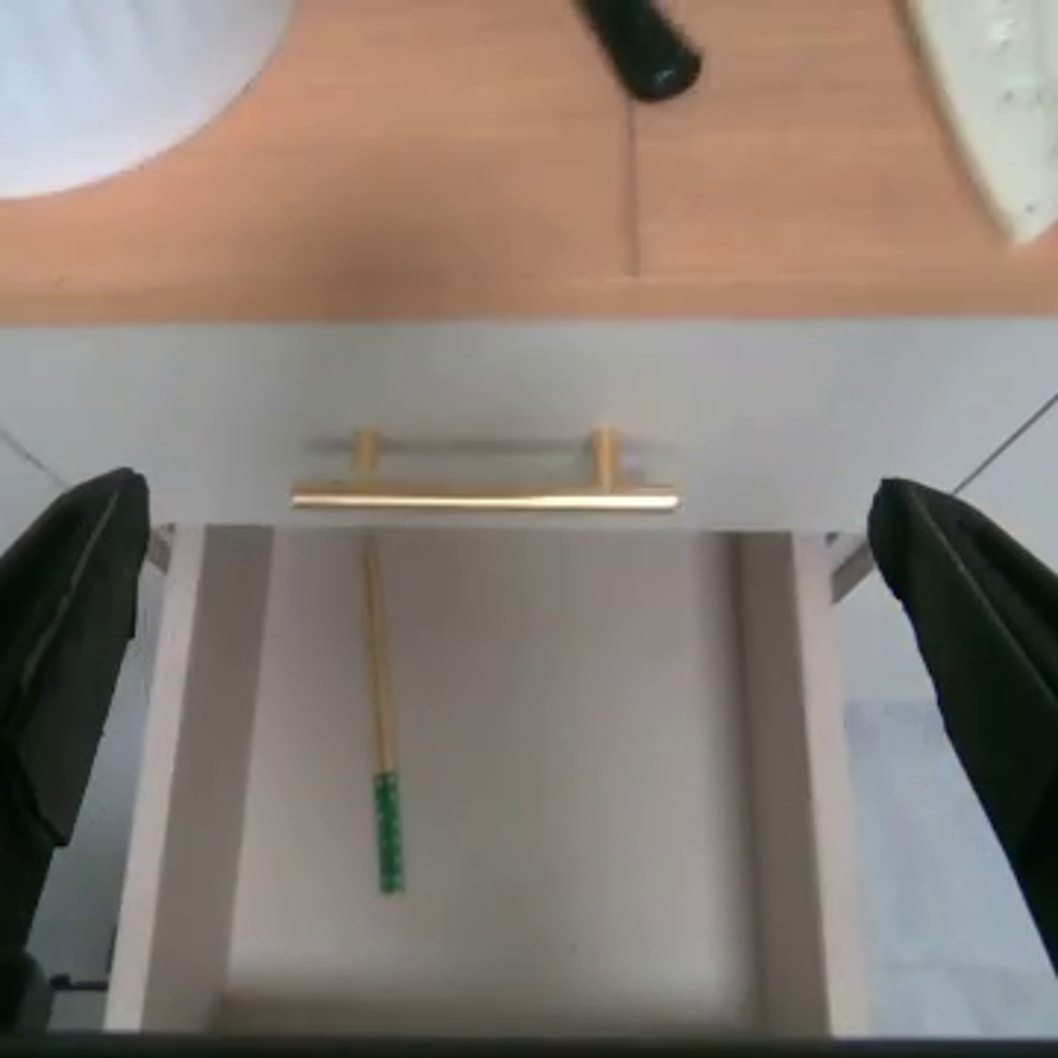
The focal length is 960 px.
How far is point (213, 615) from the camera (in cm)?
54.2
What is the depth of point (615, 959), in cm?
56.8
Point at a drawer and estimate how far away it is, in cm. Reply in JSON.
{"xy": [621, 900], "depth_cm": 57.4}
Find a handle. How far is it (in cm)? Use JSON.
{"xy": [598, 498], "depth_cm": 34.7}
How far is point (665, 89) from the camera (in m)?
0.24
